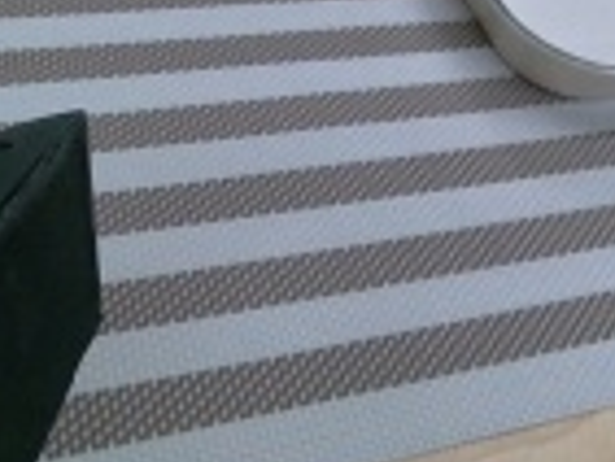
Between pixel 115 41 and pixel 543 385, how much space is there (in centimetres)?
13.2

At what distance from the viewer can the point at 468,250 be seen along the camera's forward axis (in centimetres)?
22.1

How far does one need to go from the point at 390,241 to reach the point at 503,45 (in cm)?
7.1

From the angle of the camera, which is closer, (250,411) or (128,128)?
(250,411)

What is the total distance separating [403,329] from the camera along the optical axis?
20.5 centimetres

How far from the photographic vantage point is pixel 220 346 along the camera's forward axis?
19.6 centimetres

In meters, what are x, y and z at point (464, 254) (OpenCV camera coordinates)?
(0.036, 0.005, 0.219)

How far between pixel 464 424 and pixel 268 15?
121mm

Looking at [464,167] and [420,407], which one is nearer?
[420,407]

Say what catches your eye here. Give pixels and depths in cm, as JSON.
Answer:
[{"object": "striped placemat", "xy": [172, 6], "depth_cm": 24.8}]

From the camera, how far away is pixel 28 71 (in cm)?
22.7

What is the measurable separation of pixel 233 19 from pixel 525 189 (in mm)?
88

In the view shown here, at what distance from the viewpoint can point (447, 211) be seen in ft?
0.741

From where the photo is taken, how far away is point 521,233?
0.226 m

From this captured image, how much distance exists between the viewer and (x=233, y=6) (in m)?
0.252

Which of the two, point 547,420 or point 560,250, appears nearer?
point 547,420

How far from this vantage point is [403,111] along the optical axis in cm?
24.2

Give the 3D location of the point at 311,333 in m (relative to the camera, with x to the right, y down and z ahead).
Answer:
(0.001, 0.021, 0.201)
